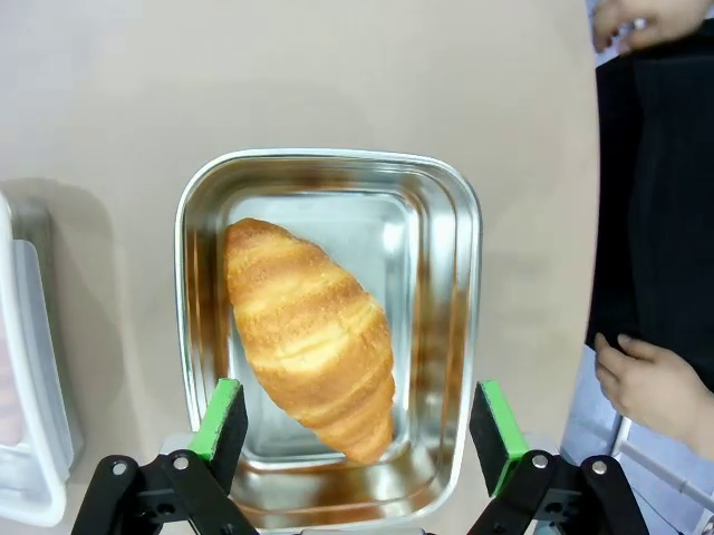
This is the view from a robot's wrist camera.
The estimated width of the bread is 6.6 cm.
The open steel container sits 17.8 cm from the camera.
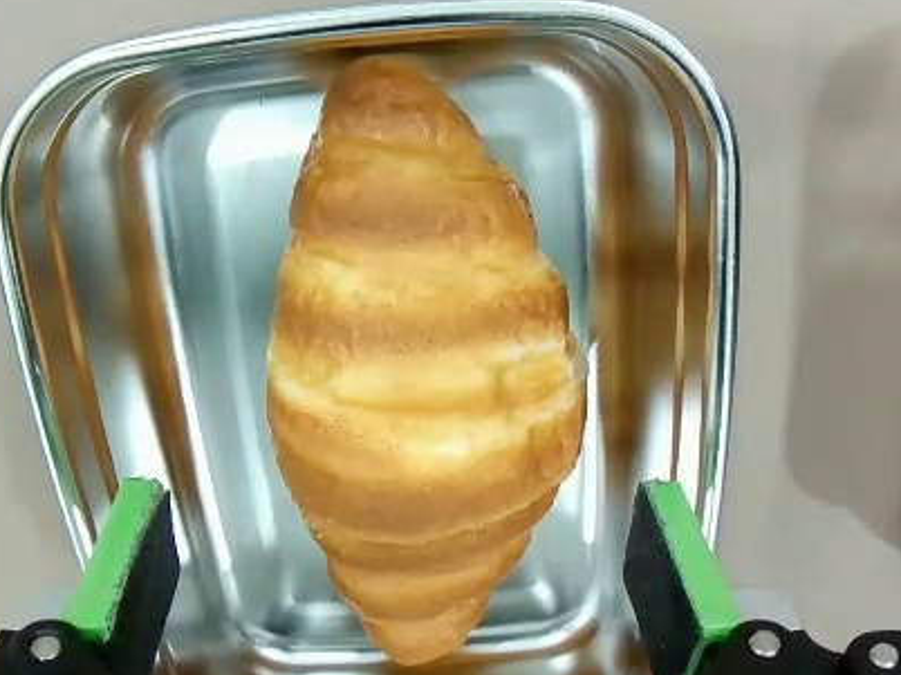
The estimated width of the croissant is 6.3 cm.
The steel container sits 14.5 cm from the camera.
